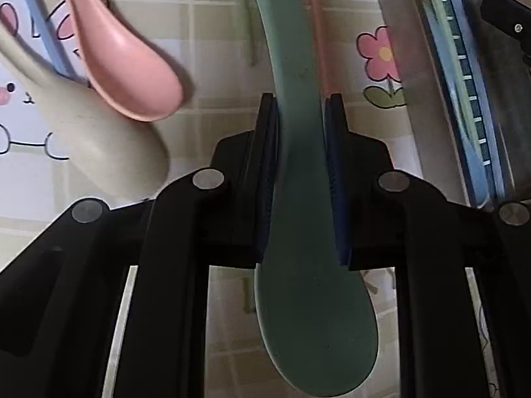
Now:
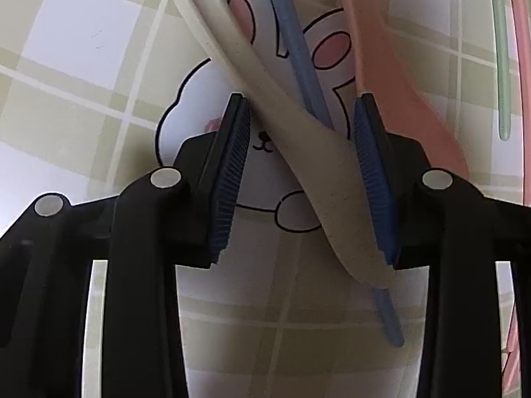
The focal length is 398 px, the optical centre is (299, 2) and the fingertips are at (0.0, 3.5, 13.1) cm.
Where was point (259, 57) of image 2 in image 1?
[19, 41]
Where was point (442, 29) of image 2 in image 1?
out of view
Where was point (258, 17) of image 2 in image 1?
[19, 14]
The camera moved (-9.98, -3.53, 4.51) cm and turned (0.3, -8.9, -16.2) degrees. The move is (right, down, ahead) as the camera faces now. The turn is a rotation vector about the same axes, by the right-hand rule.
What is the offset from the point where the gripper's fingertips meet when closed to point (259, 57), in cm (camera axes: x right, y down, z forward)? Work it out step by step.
Match in image 1: (19, 41)
Lens distortion: too large to triangulate
Estimated depth: about 14.1 cm
Right of the camera = (x - centre x) * depth / focal length = (259 - 299) * 14.1 / 398 = -1.4 cm
Down from the camera = (y - centre y) * depth / focal length = (57 - 2) * 14.1 / 398 = 1.9 cm
Offset = (right, down, depth) - fingertips = (-1.4, 1.9, 14.1) - (0.0, 3.5, 13.1) = (-1.4, -1.6, 1.0) cm
Would closing now pinch that exact spot? maybe
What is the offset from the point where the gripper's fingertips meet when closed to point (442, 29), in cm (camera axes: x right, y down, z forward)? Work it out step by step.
Match in image 1: out of view, so can't triangulate
Estimated depth: about 17.8 cm
Right of the camera: about 6.7 cm
Down from the camera: about 1.3 cm
Offset = (right, down, depth) - fingertips = (6.7, 1.3, 17.8) - (0.0, 3.5, 13.1) = (6.7, -2.2, 4.7) cm
Would closing now pinch that exact spot? no
